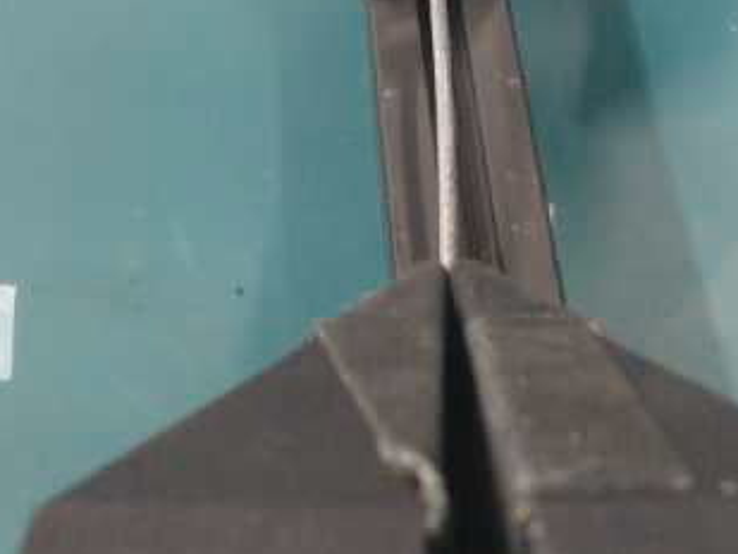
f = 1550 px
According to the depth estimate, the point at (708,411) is 101 mm from the camera.
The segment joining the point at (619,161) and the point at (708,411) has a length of 148 mm.
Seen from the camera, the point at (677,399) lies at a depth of 104 mm.
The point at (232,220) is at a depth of 238 mm.
